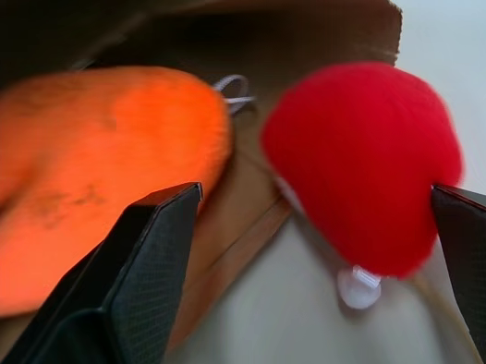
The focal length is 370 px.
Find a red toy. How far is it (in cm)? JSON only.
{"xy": [360, 139], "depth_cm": 10.0}
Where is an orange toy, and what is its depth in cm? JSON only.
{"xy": [93, 139], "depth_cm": 12.9}
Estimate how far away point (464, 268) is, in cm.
8.1
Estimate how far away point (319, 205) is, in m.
0.109
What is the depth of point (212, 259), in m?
0.121
